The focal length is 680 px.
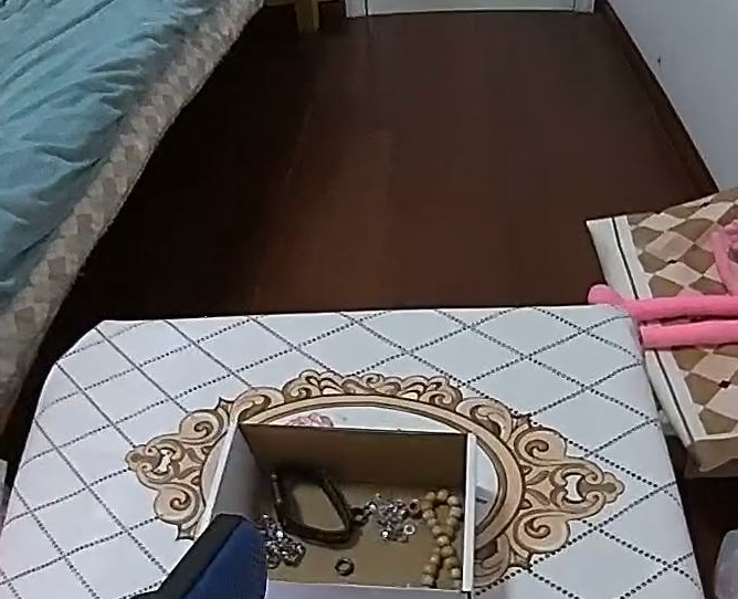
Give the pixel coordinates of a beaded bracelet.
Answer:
(442, 538)

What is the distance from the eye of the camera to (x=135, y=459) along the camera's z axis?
570 millimetres

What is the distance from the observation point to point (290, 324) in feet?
2.180

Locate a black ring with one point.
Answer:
[343,568]

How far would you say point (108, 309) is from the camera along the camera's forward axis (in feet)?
4.651

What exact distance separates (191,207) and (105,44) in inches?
26.72

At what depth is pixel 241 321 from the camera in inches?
26.61

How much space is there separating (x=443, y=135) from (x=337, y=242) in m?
0.490

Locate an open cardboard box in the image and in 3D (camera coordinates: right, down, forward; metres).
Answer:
(232, 466), at (-0.103, 0.118, 0.481)

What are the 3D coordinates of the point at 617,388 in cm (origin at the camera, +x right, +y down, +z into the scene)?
(21.2, 7.7, 55.6)

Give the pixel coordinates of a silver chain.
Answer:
[282,538]

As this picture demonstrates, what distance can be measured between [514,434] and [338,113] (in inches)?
60.13

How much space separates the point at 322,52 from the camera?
7.383ft

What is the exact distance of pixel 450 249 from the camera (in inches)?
56.57

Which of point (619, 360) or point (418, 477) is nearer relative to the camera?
point (418, 477)

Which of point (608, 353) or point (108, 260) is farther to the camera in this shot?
point (108, 260)

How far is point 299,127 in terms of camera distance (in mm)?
1878

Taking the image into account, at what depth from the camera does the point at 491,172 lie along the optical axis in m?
1.626

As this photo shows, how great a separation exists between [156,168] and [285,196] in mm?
441

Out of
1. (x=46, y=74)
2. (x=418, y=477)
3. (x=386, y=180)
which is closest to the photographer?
(x=418, y=477)

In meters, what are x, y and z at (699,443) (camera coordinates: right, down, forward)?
(0.405, 0.181, 0.761)
